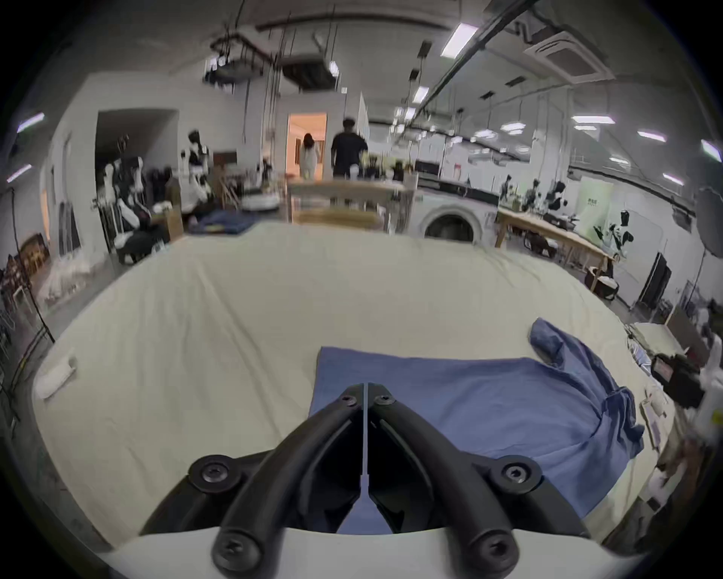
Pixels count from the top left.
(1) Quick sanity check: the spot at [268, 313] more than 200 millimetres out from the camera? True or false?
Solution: True
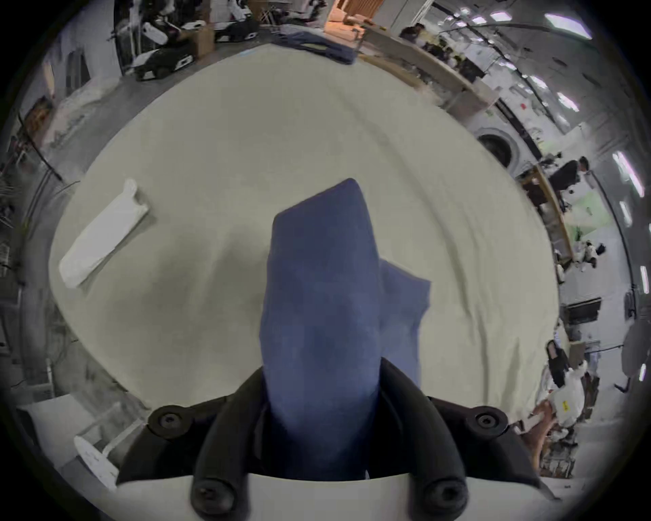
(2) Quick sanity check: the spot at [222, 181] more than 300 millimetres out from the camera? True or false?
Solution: False
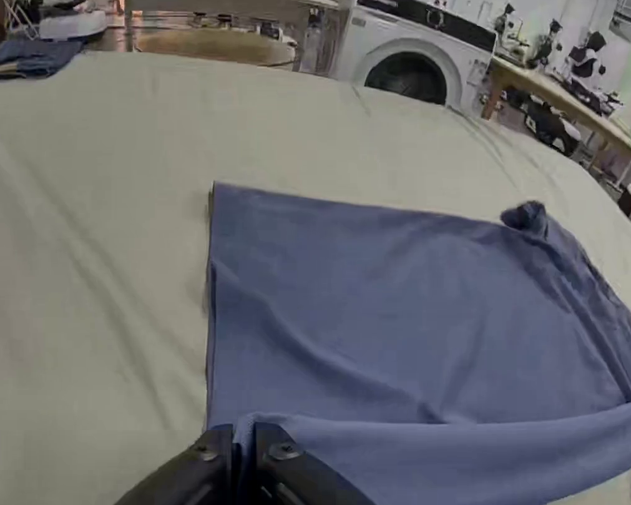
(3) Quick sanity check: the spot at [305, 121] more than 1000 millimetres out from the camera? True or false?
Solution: False
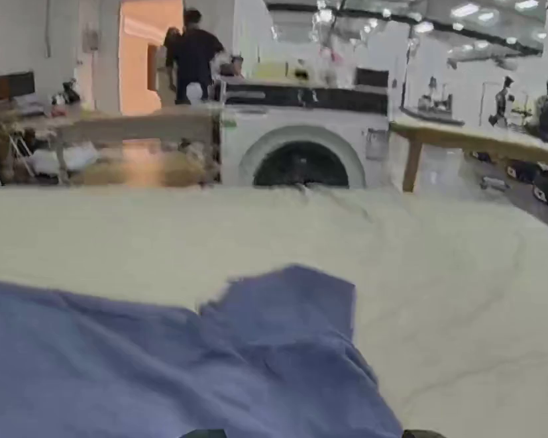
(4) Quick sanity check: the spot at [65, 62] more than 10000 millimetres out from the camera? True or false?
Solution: False
